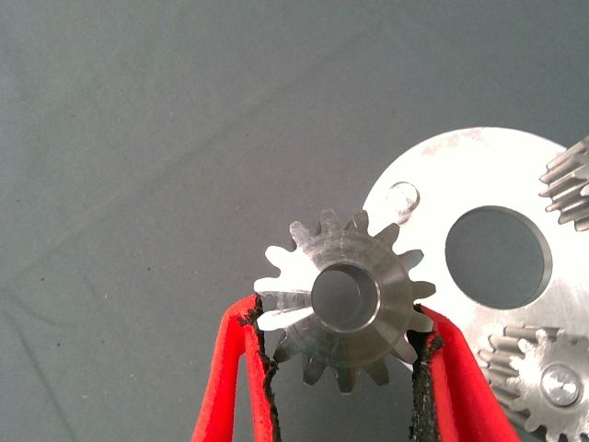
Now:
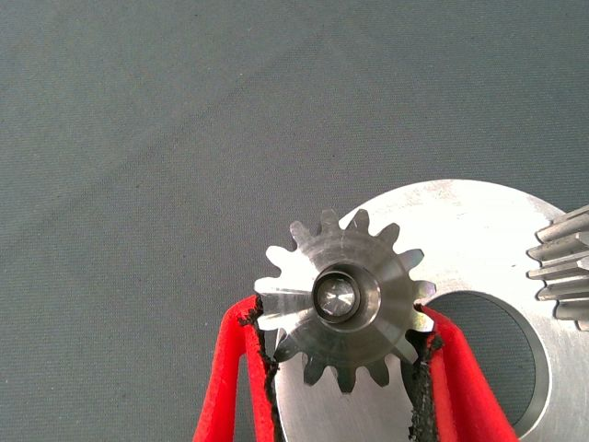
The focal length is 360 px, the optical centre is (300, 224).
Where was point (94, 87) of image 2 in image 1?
[210, 64]
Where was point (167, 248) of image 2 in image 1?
[271, 178]
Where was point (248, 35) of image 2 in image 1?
[324, 23]
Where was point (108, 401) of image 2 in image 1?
[235, 280]
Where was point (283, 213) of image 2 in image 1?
[355, 153]
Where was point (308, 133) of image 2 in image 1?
[373, 96]
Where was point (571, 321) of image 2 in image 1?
[571, 227]
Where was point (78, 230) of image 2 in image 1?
[206, 166]
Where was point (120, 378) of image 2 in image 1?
[242, 265]
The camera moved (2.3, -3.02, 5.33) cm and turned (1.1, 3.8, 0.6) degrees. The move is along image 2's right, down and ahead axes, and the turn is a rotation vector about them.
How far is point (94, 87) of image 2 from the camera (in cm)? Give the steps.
In image 1: (210, 64)
Lens distortion: small
Corrected for the turn = (210, 64) rotated by (-1.1, -3.8, -0.6) degrees = (183, 70)
Parallax in x = 183 − 94 = 89 px
Pixels from centre = 183 − 300 = -117 px
Depth = (focal length × move right − pixels from centre × move ahead) ÷ parallax = (360 × 2.3 − (-117) × 5.33) ÷ 89 = (828 − (-623.61)) ÷ 89 = 1451.61 ÷ 89 = 16.3 cm
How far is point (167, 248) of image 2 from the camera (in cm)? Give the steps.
In image 1: (271, 178)
Lens distortion: small
Corrected for the turn = (271, 178) rotated by (-1.1, -3.8, -0.6) degrees = (246, 185)
Parallax in x = 246 − 167 = 79 px
Pixels from centre = 246 − 300 = -54 px
Depth = (focal length × move right − pixels from centre × move ahead) ÷ parallax = (360 × 2.3 − (-54) × 5.33) ÷ 79 = (828 − (-287.82)) ÷ 79 = 1115.82 ÷ 79 = 14.1 cm
